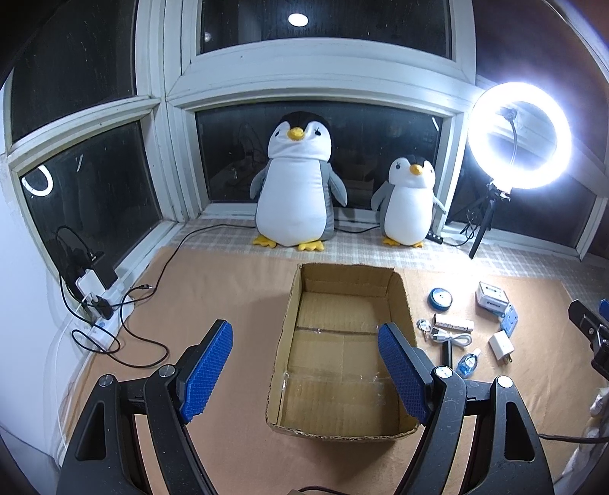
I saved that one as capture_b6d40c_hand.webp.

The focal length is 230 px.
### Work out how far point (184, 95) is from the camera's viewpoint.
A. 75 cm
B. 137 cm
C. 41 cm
C

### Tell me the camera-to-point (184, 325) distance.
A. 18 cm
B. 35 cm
B

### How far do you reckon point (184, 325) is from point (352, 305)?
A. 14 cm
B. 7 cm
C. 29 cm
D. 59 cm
C

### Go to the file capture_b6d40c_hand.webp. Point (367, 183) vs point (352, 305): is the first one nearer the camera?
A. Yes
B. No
B

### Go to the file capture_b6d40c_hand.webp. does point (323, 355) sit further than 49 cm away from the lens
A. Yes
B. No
B

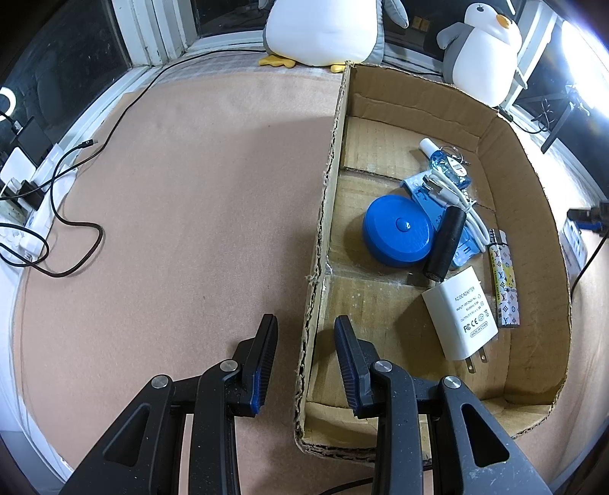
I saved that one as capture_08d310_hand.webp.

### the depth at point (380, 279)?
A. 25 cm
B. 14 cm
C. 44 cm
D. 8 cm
B

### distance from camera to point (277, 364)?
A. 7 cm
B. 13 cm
B

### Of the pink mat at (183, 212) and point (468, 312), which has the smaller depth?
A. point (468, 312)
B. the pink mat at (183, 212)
A

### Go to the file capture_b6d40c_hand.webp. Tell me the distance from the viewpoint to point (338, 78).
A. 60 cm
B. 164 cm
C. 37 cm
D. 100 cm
C

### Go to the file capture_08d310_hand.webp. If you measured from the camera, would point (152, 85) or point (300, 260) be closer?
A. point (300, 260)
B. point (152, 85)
A

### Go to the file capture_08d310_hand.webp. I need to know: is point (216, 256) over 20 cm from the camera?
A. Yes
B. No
B

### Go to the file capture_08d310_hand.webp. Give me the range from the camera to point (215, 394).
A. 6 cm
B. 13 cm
A

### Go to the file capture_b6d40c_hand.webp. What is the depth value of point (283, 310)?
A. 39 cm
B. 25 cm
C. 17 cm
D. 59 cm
A

